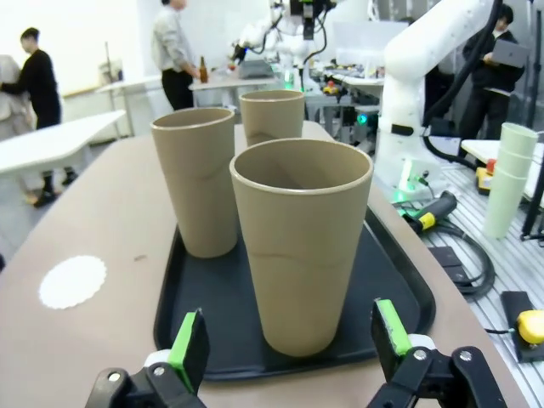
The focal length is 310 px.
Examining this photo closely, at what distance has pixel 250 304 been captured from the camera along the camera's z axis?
29.2 cm

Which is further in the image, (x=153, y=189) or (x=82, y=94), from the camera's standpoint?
(x=82, y=94)

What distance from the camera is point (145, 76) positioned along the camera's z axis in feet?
10.803

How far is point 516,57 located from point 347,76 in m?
1.439

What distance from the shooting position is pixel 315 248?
166 mm

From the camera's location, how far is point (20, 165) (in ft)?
2.715

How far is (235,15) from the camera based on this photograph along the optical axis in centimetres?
425.2

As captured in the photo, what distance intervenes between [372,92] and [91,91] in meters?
3.406

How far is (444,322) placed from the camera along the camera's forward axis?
9.82 inches

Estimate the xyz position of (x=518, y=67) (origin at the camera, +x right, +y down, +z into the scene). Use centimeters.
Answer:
(200.4, -114.7, 173.0)

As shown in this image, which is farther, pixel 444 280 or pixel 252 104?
pixel 252 104

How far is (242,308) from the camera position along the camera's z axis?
289mm

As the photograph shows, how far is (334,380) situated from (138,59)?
12.644 feet

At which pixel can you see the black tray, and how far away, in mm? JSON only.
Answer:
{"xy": [212, 292], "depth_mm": 307}

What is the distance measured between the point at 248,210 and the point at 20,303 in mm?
340

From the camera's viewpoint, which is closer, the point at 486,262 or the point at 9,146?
the point at 486,262

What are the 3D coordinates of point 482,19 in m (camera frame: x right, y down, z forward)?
(0.482, -0.435, 0.490)

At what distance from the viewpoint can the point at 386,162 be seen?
75.2 centimetres
